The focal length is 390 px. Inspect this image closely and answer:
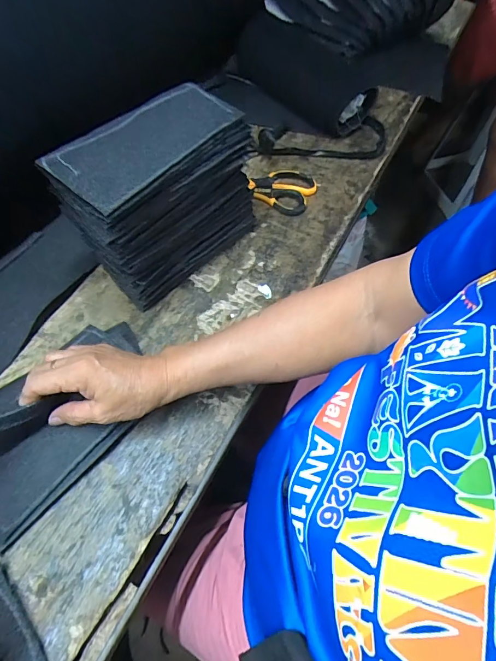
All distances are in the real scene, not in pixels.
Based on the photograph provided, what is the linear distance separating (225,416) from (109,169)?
0.266 m

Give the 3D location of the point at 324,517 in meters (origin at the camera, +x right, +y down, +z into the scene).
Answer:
(0.043, 0.106, 0.221)

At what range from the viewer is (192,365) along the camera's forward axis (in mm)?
364

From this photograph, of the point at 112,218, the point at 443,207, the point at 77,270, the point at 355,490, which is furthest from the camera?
the point at 443,207

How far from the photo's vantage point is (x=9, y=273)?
49.8 centimetres

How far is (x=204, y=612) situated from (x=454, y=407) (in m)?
0.370

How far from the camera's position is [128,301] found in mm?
483

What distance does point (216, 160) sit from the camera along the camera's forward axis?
1.315ft

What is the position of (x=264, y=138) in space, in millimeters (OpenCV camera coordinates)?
(26, -304, 619)

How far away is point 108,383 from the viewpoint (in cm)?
34.5

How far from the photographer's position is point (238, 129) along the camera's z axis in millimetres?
412

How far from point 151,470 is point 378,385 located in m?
0.245

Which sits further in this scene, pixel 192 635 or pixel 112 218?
pixel 192 635

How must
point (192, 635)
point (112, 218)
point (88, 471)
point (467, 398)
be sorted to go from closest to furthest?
1. point (467, 398)
2. point (112, 218)
3. point (88, 471)
4. point (192, 635)

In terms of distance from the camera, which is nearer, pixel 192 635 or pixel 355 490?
pixel 355 490

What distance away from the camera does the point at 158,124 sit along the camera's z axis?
15.40 inches

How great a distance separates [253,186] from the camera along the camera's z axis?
0.586 metres

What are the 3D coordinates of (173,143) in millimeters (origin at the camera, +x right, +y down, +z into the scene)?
(-72, -180, 377)

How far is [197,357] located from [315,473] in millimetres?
164

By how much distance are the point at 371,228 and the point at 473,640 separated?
154.1cm

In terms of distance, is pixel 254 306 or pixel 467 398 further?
pixel 254 306

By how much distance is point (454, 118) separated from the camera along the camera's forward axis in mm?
1369

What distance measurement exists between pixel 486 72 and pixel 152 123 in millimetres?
1168
